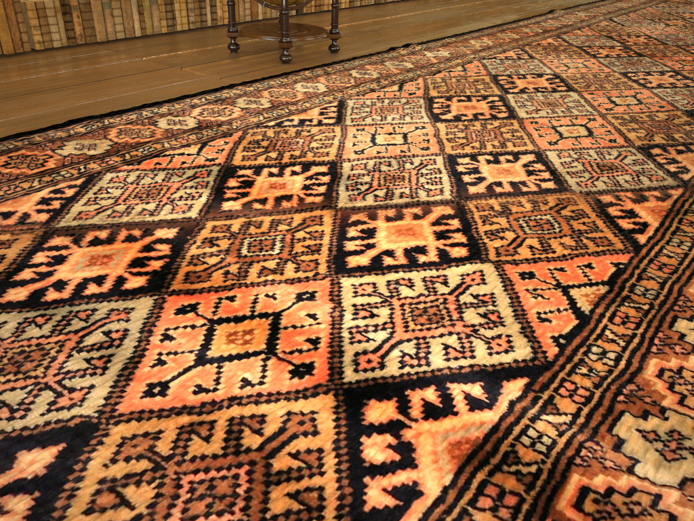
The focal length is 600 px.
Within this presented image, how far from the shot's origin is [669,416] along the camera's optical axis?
192cm

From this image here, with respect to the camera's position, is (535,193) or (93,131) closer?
(535,193)

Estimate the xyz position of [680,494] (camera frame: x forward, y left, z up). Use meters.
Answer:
(1.65, -0.92, -0.61)

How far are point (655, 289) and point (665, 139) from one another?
230cm

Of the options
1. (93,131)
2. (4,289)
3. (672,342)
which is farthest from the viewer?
(93,131)

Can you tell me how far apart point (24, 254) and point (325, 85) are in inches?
134

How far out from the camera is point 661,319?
2.38 m

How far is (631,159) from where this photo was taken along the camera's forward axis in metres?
3.99

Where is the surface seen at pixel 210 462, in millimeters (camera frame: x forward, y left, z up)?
(1698, 386, -536)

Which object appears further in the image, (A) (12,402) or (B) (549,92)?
(B) (549,92)

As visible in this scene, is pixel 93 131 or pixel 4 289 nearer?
pixel 4 289

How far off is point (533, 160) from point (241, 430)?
2.86 metres

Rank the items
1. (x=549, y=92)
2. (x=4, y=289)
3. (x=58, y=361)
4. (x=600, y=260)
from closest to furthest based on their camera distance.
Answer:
(x=58, y=361) → (x=4, y=289) → (x=600, y=260) → (x=549, y=92)

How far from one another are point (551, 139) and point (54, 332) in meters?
3.49

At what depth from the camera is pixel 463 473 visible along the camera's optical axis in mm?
1694

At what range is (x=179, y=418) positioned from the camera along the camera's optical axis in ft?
6.01

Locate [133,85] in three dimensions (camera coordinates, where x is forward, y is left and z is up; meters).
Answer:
(5.27, 1.87, 1.64)

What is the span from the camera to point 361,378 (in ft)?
6.63

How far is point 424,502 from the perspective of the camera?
161 centimetres

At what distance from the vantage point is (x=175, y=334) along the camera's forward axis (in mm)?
2198

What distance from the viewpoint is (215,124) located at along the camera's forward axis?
14.1ft

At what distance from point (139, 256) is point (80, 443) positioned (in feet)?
3.60

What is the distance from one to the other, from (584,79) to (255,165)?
3.92 meters
